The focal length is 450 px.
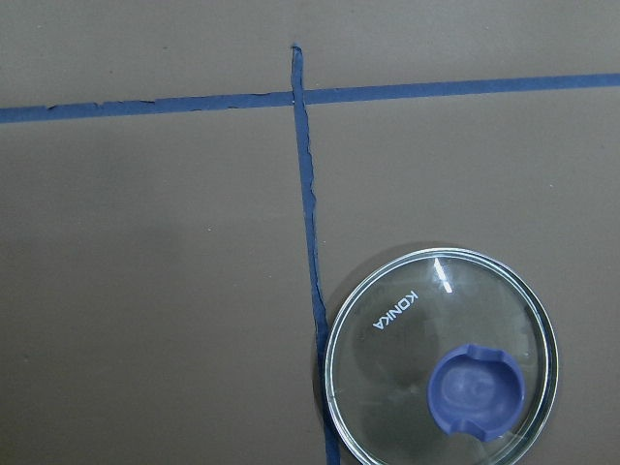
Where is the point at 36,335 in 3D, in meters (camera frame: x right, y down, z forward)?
(-0.180, 0.066, 0.296)

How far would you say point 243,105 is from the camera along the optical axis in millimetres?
310

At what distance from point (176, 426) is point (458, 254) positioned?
0.227m

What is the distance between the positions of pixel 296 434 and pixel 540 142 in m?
0.277

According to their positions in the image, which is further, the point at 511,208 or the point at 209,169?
the point at 511,208

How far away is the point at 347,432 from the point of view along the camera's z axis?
0.307 m

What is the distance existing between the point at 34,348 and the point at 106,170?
0.126 meters

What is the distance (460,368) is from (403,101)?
0.186 metres

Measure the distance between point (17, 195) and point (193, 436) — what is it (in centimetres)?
19.8

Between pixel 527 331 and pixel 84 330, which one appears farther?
pixel 527 331

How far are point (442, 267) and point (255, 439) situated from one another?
17.6 cm

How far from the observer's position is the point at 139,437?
0.992 feet

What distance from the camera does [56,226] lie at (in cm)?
29.8

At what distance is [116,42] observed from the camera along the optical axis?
302 millimetres

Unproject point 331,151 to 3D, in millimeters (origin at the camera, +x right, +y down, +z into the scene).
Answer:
(15, -59, 318)

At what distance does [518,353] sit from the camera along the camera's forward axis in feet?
1.058

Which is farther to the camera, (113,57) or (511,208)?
(511,208)

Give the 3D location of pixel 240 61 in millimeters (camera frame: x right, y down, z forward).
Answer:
(-48, -120, 311)

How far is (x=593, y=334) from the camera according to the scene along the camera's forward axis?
1.119 ft

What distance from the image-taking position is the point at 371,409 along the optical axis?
1.025 feet

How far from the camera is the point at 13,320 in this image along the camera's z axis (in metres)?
0.294
